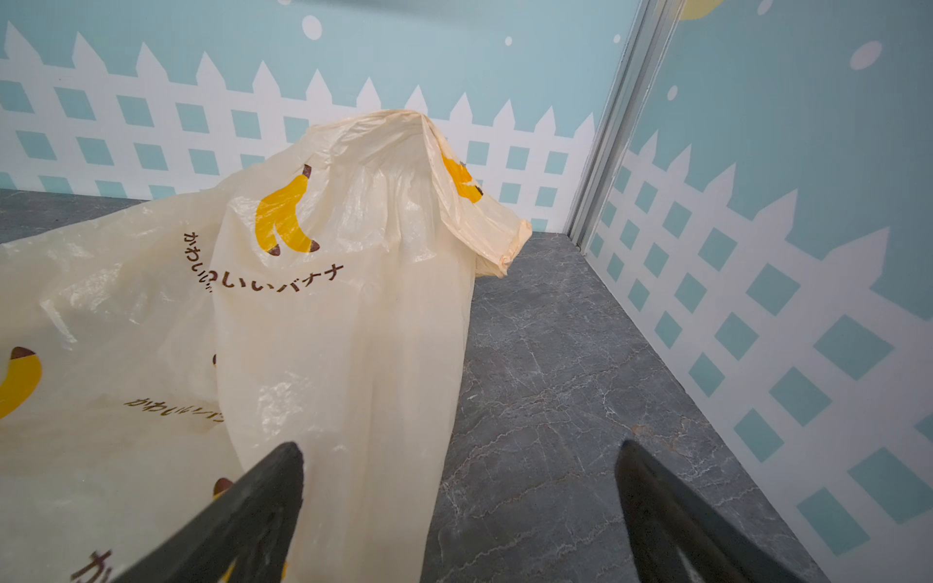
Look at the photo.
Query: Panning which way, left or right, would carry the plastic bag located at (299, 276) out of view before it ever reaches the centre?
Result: right
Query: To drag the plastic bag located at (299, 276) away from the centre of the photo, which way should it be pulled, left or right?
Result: left
